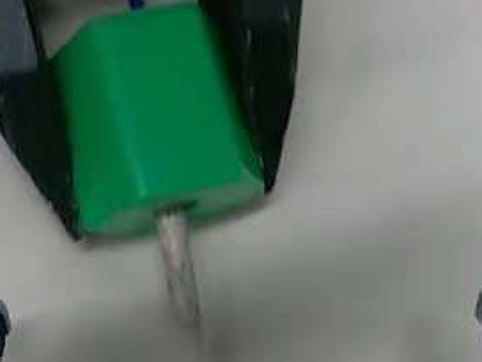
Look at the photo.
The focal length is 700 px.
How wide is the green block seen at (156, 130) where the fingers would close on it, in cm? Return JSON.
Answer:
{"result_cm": 2.7}
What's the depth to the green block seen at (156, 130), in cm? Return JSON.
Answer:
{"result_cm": 10.5}
